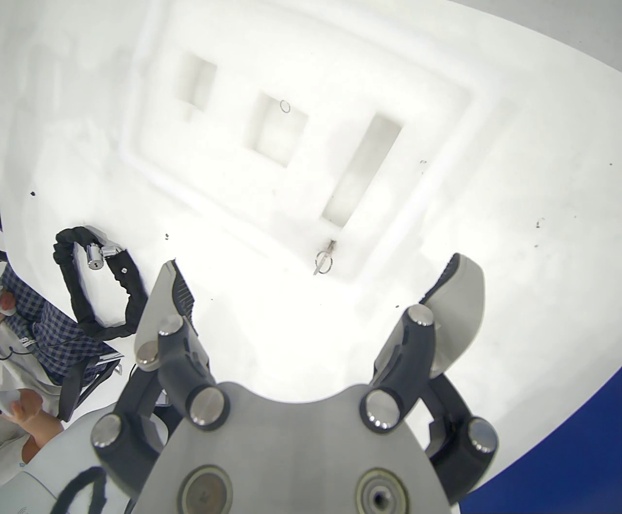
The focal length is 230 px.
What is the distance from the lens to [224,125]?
21.7 centimetres

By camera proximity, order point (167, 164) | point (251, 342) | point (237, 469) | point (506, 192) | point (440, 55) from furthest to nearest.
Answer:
point (251, 342)
point (167, 164)
point (506, 192)
point (440, 55)
point (237, 469)

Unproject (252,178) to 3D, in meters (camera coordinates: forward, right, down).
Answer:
(0.222, -0.049, -0.065)

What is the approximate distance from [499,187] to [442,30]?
132mm

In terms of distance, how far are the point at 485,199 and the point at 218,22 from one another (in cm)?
28.1

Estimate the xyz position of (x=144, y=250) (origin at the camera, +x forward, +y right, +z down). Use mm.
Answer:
(336, -235, 5)

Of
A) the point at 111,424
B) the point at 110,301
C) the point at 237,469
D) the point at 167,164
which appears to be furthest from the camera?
the point at 110,301

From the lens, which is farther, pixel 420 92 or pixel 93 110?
pixel 93 110

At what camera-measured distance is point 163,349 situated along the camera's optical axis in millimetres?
80

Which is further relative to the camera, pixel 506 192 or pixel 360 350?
pixel 360 350

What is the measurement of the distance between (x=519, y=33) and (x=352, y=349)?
1.087 feet

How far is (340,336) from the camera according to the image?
283 millimetres

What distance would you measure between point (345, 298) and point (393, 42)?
23.7 centimetres

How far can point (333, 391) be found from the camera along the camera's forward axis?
0.311 m

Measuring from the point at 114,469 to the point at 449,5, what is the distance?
1.021ft

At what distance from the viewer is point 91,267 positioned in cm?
31.5

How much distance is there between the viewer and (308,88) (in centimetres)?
18.9

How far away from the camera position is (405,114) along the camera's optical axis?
0.572 feet

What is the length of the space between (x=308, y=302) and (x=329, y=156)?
0.550ft

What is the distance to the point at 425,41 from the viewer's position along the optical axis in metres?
0.165

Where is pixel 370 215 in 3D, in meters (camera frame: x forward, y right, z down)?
(0.201, 0.057, -0.027)

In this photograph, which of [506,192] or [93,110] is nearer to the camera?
[506,192]

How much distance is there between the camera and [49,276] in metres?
0.436
